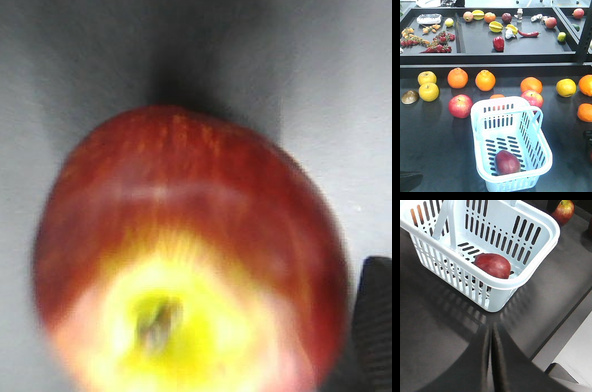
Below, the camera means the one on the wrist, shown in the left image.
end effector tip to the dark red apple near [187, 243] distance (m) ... 0.024
